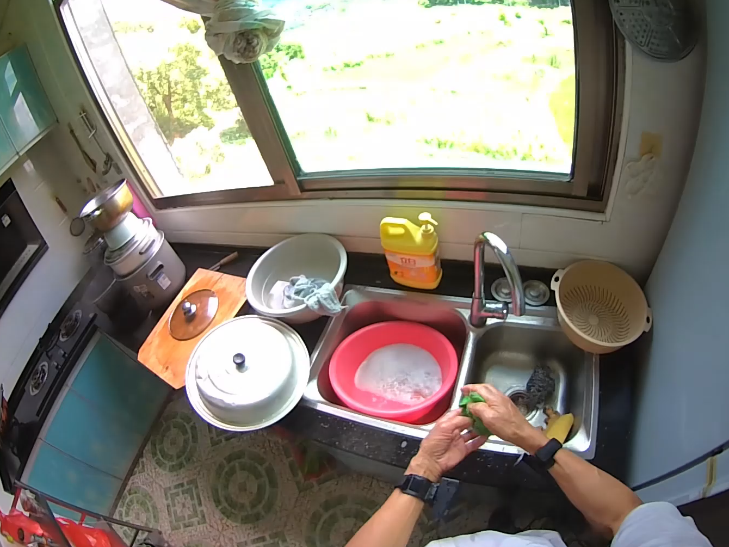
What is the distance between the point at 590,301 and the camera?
76.1 centimetres

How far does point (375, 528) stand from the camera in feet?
1.22

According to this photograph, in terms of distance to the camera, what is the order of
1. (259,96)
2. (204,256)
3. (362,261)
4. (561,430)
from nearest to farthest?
1. (561,430)
2. (259,96)
3. (204,256)
4. (362,261)

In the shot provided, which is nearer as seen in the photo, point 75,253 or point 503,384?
point 503,384

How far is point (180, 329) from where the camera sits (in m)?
1.01

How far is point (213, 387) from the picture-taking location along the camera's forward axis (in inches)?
27.95

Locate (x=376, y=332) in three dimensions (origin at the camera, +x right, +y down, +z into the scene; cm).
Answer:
(3.3, 16.6, 92.7)

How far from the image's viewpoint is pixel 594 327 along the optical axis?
708 mm

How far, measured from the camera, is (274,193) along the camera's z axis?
1026 millimetres

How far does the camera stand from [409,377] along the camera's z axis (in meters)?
0.94

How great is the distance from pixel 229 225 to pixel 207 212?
129 mm

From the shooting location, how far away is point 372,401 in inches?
35.30

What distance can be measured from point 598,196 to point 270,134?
2.879 feet

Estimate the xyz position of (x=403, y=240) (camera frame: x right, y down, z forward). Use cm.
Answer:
(10.0, -8.4, 85.0)

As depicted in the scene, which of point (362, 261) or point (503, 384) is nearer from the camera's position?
point (503, 384)

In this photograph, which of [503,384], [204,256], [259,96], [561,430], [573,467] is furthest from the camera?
[204,256]

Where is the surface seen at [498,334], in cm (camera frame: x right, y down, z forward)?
(39.2, 18.0, 91.3)

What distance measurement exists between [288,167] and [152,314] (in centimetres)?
107.3

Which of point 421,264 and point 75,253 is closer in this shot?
point 421,264

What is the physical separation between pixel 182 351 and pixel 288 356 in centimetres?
43.8

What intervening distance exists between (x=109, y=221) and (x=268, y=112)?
0.69 meters

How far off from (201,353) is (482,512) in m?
1.18

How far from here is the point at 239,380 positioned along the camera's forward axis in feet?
2.39
